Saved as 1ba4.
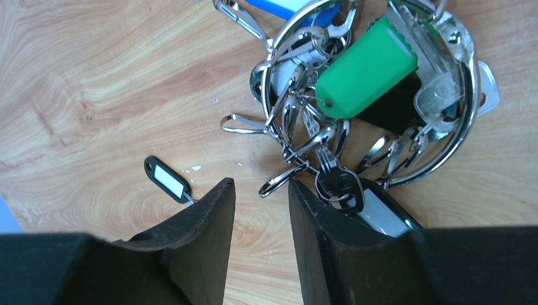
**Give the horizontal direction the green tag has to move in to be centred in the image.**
Left

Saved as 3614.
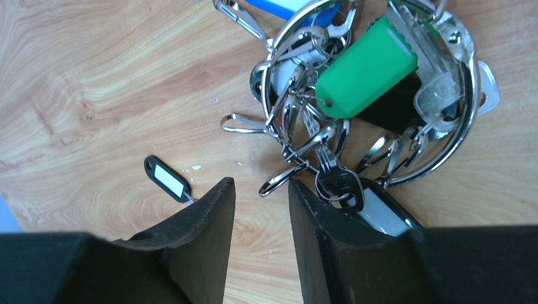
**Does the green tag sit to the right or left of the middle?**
Right

